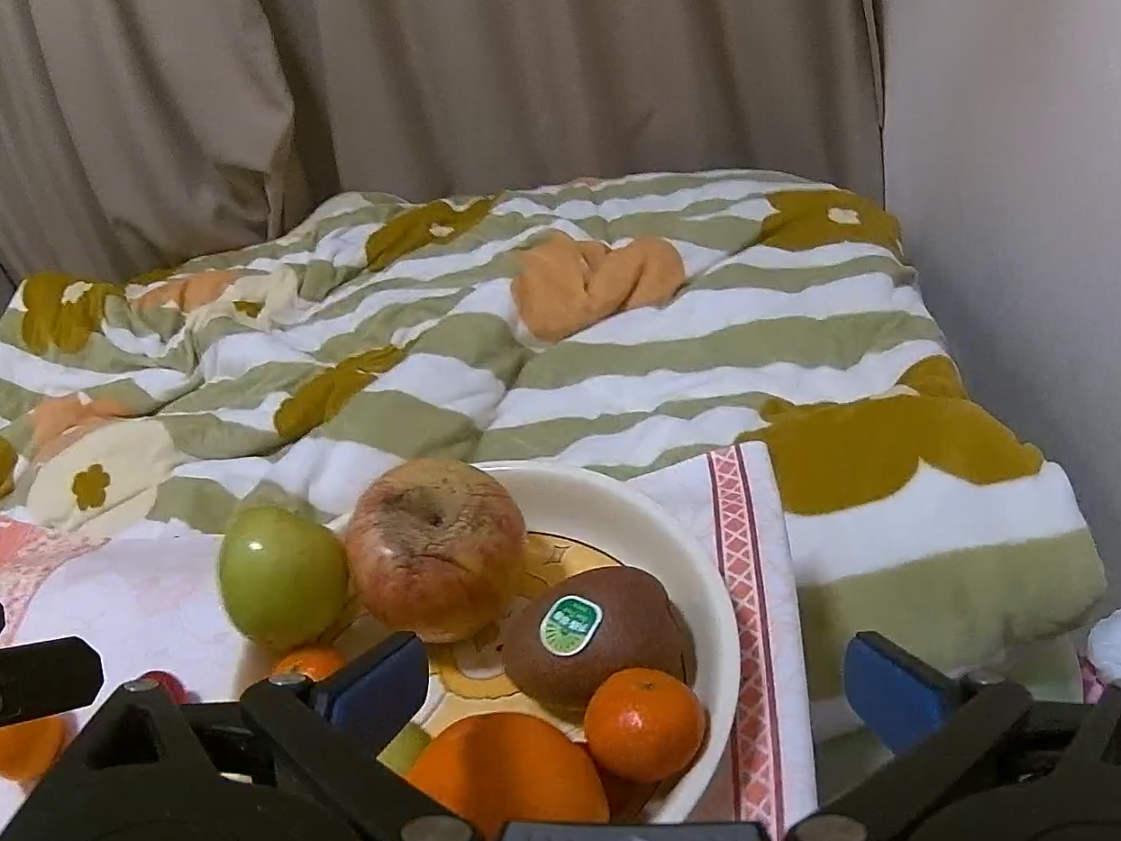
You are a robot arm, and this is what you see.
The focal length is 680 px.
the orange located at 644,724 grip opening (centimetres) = 3.5
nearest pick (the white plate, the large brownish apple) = large brownish apple
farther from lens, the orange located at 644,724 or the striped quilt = striped quilt
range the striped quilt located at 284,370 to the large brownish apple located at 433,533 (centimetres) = 69.2
